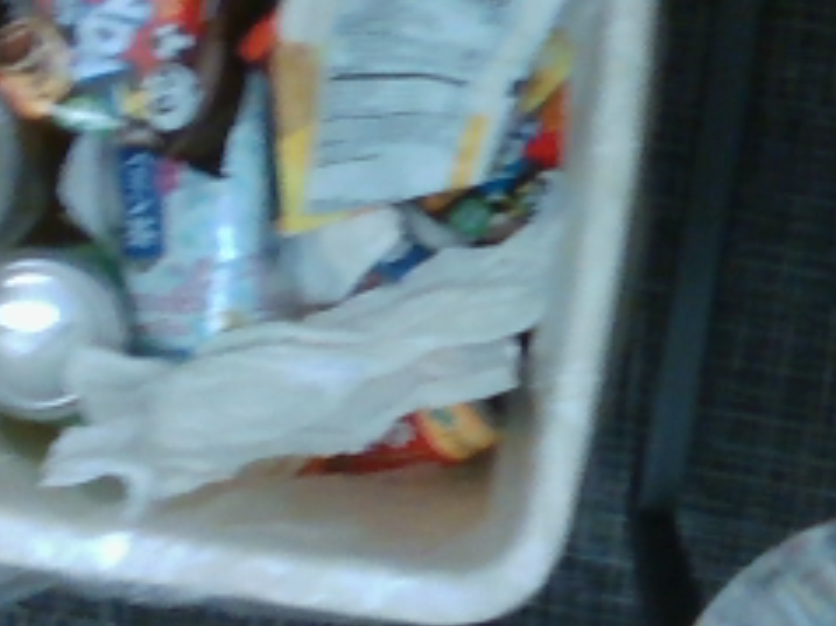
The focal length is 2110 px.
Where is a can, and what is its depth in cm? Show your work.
Location: (47, 302)
Edge pixels: (50, 250), (50, 421)
Size in pixels = 421 - 250 = 171 px
True size ≈ 5.8 cm
Distance from the camera = focal length * true size / size in pixels = 2110 * 5.8 / 171 = 71.6 cm
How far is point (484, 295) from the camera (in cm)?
74.7
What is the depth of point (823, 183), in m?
1.080
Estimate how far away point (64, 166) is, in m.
0.739
